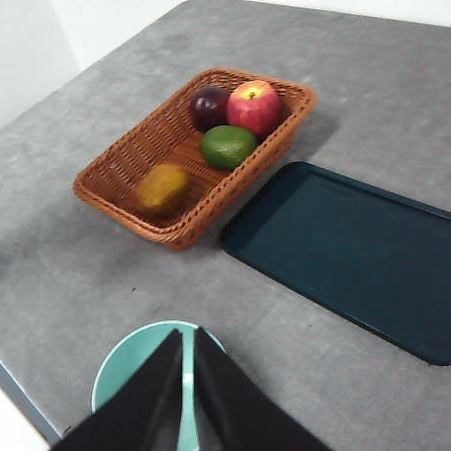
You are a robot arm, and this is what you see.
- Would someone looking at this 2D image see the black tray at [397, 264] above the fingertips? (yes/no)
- yes
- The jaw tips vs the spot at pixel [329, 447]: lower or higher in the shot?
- higher
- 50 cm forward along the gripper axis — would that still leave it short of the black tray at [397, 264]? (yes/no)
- no
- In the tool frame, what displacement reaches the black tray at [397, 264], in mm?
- right by 209 mm / down by 115 mm / forward by 299 mm
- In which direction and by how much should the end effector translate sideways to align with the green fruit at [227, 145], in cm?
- right by 5.1 cm
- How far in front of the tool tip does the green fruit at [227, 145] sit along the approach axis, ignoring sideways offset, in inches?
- 17.3 in
